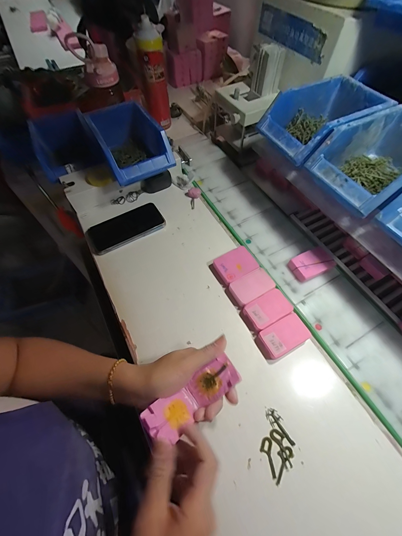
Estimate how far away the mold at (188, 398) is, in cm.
27.5
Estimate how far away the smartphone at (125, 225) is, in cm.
47.2
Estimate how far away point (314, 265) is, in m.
0.402
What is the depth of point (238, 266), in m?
0.412
